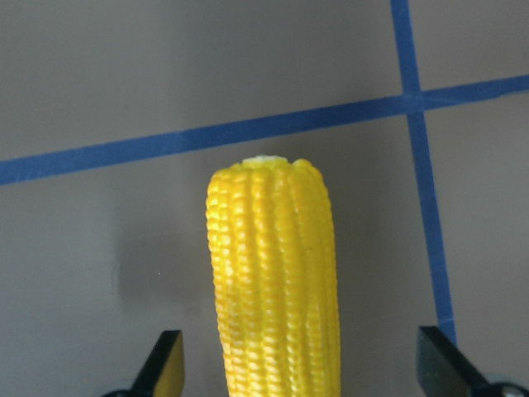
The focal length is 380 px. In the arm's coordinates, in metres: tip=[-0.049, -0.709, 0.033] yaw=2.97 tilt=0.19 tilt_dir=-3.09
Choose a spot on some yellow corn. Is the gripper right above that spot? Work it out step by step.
Yellow corn: at (270, 231)
Going straight down, the gripper lands at: (296, 337)
Offset right in the picture: about -0.014 m
Offset up in the picture: about 0.047 m
Picture right, in the arm's axes = (cos(yaw), sin(yaw)) = (cos(2.97), sin(2.97)) = (-0.985, 0.171)
Picture up, in the arm's axes = (-sin(yaw), cos(yaw)) = (-0.171, -0.985)
Move = offset right * picture right + offset up * picture up = -0.014 * (-0.985, 0.171) + 0.047 * (-0.171, -0.985) = (0.006, -0.049) m
Target = tip + move = (-0.049, -0.709) + (0.006, -0.049) = (-0.043, -0.758) m
Length of the move = sqrt(0.006^2 + (-0.049)^2) = 0.049 m
Lined up (within 0.02 m)? 0.049 >= 0.02, so no
